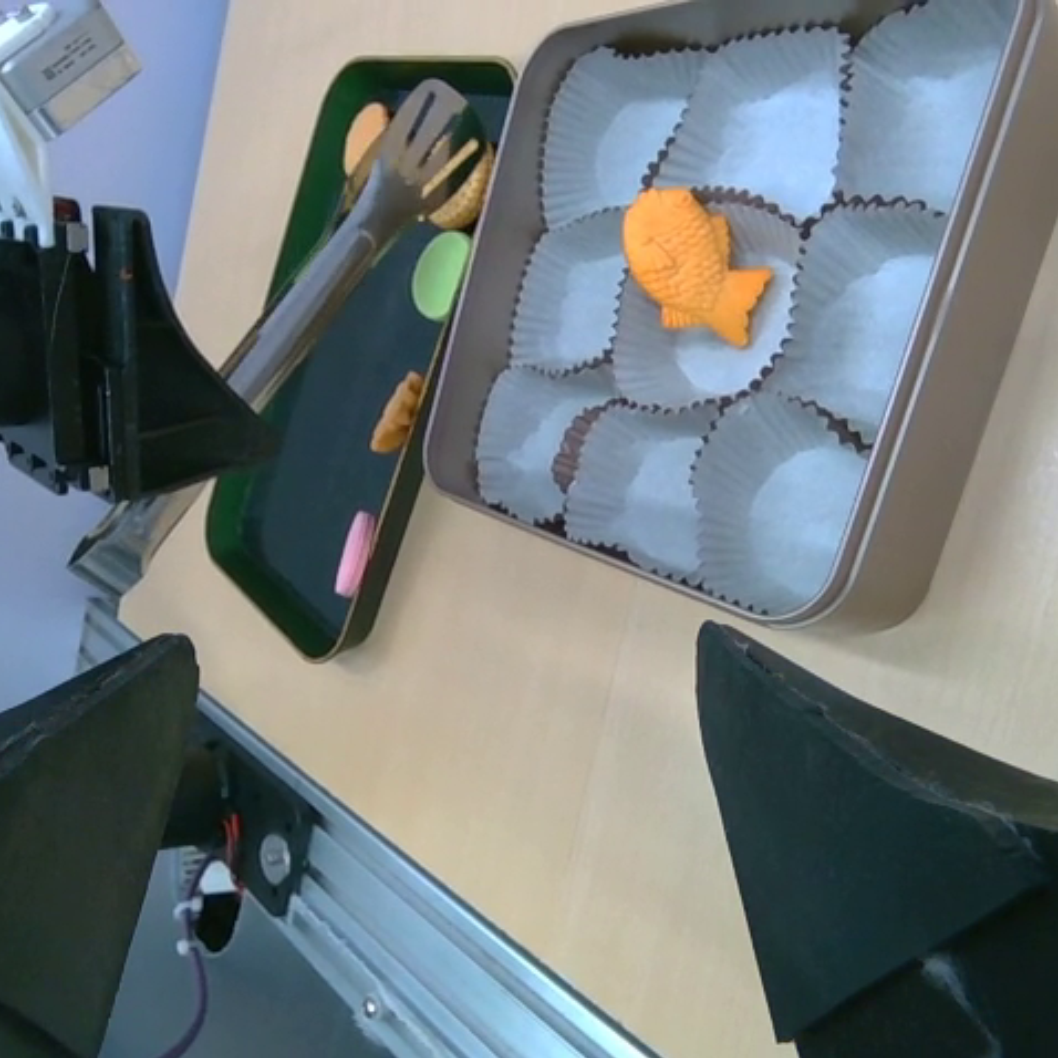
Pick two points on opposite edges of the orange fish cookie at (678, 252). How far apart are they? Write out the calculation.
Actual size ≈ 6.2 cm
Edge pixels: (636, 202), (750, 338)
Size in the image = √((750 - 636)² + (338 - 202)²) = 177 px
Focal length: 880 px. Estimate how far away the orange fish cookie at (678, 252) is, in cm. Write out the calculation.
Depth = focal length × actual size / size in the image = 880 × 6.2 / 177 = 30.8 cm
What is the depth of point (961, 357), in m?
0.232
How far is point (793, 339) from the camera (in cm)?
27.8
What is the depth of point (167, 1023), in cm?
57.8
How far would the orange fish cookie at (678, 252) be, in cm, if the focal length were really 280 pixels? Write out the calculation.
Depth = focal length × actual size / size in the image = 280 × 6.2 / 177 = 9.8 cm
